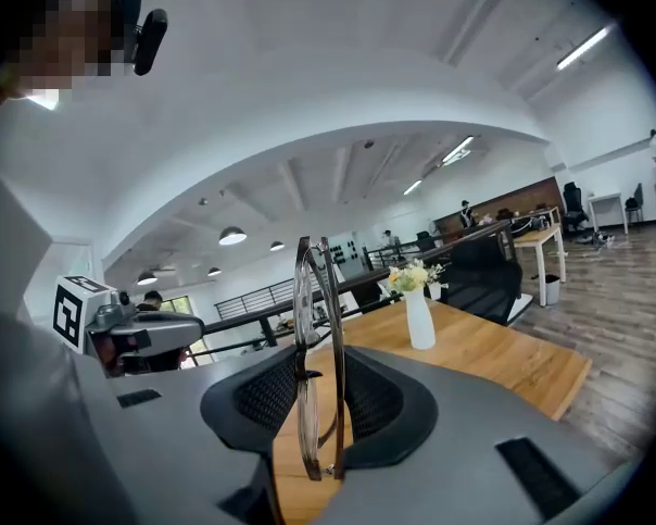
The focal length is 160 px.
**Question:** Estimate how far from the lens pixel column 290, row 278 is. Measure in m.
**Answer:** 6.613

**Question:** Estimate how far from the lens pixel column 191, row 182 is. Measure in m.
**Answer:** 1.091

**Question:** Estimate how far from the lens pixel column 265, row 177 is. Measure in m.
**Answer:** 3.577

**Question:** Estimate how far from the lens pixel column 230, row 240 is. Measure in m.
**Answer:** 2.757

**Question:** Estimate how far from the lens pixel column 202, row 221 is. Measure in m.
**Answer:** 3.733

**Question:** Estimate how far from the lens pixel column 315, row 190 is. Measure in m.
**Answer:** 5.301

